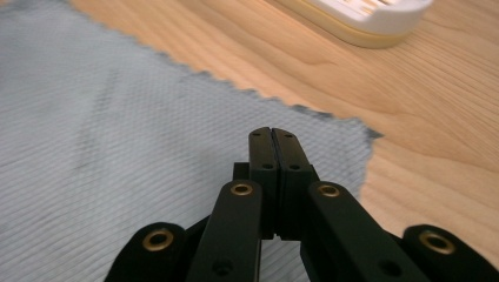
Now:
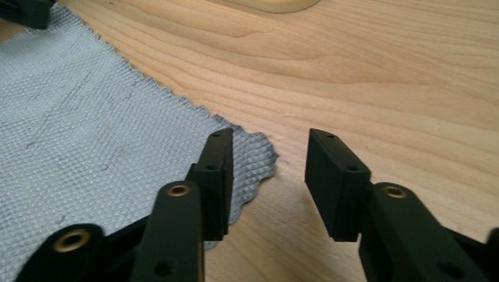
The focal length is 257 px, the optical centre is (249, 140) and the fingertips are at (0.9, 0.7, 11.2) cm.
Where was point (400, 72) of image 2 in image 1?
[486, 155]
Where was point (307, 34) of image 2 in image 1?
[386, 81]
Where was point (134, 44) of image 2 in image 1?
[187, 40]
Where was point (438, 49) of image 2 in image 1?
out of view
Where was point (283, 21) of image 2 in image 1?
[359, 57]
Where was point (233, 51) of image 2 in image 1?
[303, 80]
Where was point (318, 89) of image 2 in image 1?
[395, 155]
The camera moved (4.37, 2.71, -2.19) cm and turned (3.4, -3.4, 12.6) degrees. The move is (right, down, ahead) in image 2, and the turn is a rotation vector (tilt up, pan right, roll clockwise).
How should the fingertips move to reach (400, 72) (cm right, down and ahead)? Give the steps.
Match in image 1: (486, 155)
Lens distortion: small
Corrected for the turn = (486, 155) rotated by (-3.4, 3.4, -12.6) degrees = (515, 115)
Disparity in x = 515 - 400 = 115 px
Pixels from centre = 515 - 249 = 266 px
Depth = (focal length · move right - pixels from centre · move ahead) / disparity = (257 · 4.37 - 266 · (-2.19)) / 115 = (1123.09 - (-582.54)) / 115 = 1705.63 / 115 = 14.8 cm
Right of the camera = (x - centre x) · depth / focal length = (400 - 249) · 14.8 / 257 = 8.7 cm
Down from the camera = (y - centre y) · depth / focal length = (72 - 140) · 14.8 / 257 = -3.9 cm
Offset = (right, down, depth) - fingertips = (8.7, -3.9, 14.8) - (0.9, 0.7, 11.2) = (7.8, -4.6, 3.6) cm
If I closed now, would that point be between the fingertips? no
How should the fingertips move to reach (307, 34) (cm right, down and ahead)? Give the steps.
Match in image 1: (386, 81)
Lens distortion: small
Corrected for the turn = (386, 81) rotated by (-3.4, 3.4, -12.6) degrees = (389, 65)
Disparity in x = 389 - 307 = 82 px
Pixels from centre = 389 - 249 = 140 px
Depth = (focal length · move right - pixels from centre · move ahead) / disparity = (257 · 4.37 - 140 · (-2.19)) / 82 = (1123.09 - (-306.6)) / 82 = 1429.69 / 82 = 17.4 cm
Right of the camera = (x - centre x) · depth / focal length = (307 - 249) · 17.4 / 257 = 3.9 cm
Down from the camera = (y - centre y) · depth / focal length = (34 - 140) · 17.4 / 257 = -7.2 cm
Offset = (right, down, depth) - fingertips = (3.9, -7.2, 17.4) - (0.9, 0.7, 11.2) = (3.0, -7.9, 6.2) cm
If I closed now, would that point be between the fingertips? no
